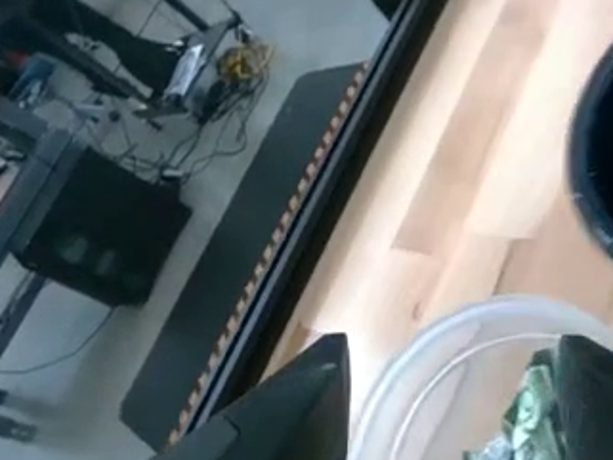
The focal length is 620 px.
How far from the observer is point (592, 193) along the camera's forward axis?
0.469 feet

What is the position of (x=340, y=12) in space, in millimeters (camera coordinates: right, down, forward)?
(165, -979, 2829)

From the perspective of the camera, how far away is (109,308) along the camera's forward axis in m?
2.95

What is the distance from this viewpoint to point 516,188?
0.29m

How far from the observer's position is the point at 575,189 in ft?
0.48

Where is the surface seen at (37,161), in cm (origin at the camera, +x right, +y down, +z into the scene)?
(-106.2, -27.2, 267.1)

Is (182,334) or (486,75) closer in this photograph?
(486,75)

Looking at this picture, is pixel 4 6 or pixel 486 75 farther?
pixel 4 6

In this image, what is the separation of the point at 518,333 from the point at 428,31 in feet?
0.87

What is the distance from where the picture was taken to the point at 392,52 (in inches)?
15.81

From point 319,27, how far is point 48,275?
1571 mm

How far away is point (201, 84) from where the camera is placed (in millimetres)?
3364

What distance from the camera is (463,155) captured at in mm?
328

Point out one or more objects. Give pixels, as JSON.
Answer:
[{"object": "round clear cup", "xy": [413, 403]}]

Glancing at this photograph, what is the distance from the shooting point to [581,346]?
94 mm

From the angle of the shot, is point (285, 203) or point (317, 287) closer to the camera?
point (317, 287)

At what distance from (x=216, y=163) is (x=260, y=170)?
428 mm

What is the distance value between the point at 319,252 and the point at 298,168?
2.00m
